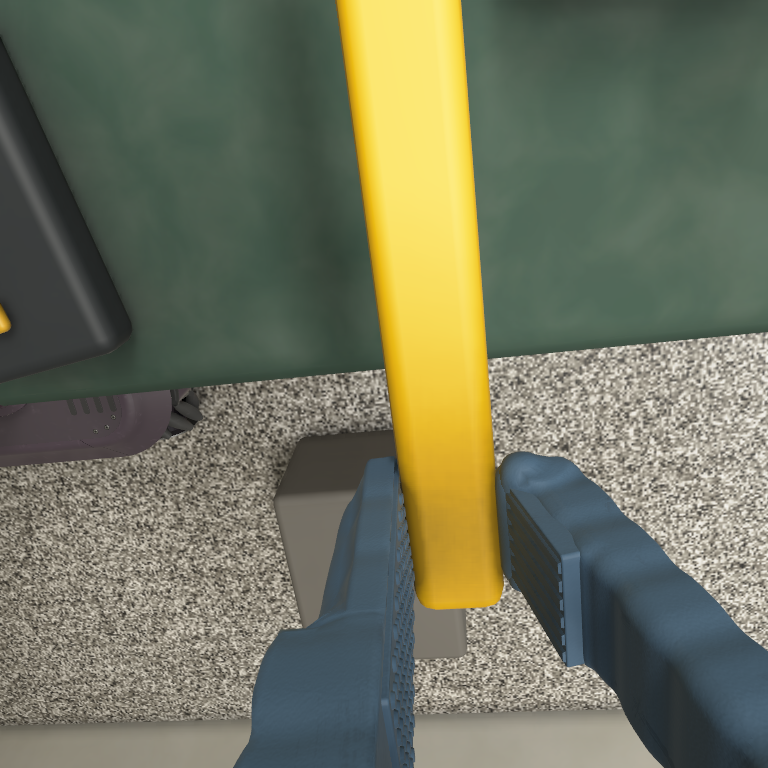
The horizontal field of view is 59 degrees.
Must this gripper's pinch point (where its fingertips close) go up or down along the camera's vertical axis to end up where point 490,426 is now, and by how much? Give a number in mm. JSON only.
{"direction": "up", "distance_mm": 26}

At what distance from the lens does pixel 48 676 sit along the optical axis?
1567 mm

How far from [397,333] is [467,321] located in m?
0.02

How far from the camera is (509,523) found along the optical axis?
17.8cm

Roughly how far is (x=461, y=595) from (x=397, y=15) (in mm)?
146

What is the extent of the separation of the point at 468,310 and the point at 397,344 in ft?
0.06

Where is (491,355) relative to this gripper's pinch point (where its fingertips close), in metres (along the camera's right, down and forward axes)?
(0.054, -0.053, 0.187)

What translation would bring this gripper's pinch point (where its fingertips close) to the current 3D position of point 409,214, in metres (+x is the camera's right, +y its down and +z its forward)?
(-0.002, -0.075, -0.050)

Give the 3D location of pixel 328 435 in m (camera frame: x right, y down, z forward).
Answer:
(-0.102, 0.095, 1.235)

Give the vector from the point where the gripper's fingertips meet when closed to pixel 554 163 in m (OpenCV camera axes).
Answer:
(0.077, -0.147, 0.134)

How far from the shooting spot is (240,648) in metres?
1.48

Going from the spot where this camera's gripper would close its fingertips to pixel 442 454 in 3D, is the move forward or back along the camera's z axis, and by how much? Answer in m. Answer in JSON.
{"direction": "back", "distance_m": 0.027}

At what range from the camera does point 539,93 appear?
0.32 m

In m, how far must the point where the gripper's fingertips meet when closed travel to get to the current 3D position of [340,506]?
0.86

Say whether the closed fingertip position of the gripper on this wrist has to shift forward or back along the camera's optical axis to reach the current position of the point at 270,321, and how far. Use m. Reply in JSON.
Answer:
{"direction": "forward", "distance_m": 0.181}

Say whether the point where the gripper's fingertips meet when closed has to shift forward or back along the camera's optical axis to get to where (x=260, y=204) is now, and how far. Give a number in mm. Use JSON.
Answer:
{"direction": "forward", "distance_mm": 155}

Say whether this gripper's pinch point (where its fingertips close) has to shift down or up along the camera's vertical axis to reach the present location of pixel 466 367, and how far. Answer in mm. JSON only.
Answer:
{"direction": "up", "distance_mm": 41}

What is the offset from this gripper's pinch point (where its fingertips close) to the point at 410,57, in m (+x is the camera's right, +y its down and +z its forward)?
(-0.002, -0.104, -0.062)

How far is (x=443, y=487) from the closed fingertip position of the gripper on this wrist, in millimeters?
27

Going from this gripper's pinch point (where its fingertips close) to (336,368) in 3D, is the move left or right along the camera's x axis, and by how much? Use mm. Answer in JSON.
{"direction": "left", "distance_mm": 36}
